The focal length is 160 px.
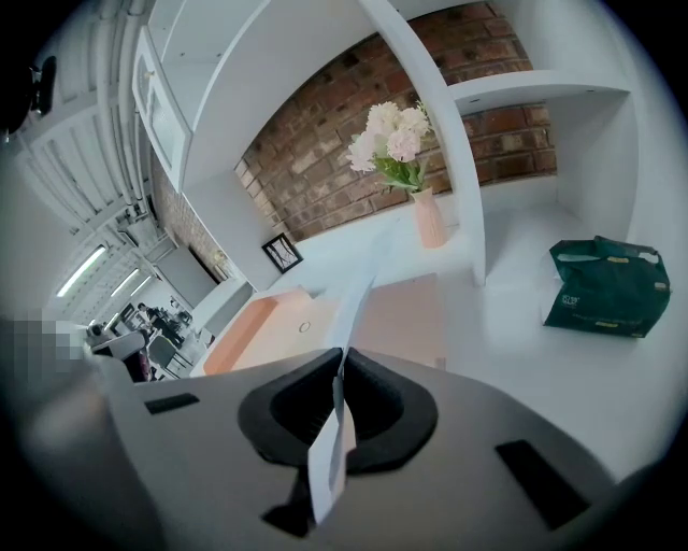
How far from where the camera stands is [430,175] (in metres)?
0.385

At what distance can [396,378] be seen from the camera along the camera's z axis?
69mm

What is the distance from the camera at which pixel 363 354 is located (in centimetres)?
9.4

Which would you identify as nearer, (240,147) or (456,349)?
(456,349)

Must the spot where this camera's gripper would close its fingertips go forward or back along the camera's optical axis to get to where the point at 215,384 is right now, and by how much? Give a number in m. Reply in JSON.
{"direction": "back", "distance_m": 0.059}

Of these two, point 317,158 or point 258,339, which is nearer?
point 258,339

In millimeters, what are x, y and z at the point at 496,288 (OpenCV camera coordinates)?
(219, 26, 184)

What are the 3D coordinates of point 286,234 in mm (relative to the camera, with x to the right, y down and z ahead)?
(-295, -189, 796)

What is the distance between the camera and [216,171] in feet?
1.553

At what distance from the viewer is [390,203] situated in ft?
1.607

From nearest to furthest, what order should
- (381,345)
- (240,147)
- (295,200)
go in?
1. (381,345)
2. (240,147)
3. (295,200)

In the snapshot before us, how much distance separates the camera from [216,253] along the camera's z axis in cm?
100.3

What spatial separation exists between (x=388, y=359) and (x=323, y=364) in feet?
0.127

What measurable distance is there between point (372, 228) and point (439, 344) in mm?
391

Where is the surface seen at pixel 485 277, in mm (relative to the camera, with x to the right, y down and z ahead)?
(211, 9, 199)

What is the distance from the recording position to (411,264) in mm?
343

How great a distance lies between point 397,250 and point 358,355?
1.190 feet

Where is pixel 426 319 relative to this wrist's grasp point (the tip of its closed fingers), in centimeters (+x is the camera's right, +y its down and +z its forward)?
(12.3, 1.5, 10.4)

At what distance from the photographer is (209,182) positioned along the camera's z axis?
47.9cm

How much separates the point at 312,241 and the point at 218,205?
1.324ft

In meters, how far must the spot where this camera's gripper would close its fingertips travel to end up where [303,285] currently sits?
0.430

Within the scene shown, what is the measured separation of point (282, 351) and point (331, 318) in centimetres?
13.0

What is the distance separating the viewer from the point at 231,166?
52.2 cm

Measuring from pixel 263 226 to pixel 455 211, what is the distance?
713 millimetres

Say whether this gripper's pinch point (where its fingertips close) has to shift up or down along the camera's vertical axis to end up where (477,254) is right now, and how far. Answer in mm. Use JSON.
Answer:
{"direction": "up", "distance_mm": 76}

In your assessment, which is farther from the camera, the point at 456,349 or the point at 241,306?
the point at 241,306

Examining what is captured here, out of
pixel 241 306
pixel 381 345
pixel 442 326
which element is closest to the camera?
pixel 442 326
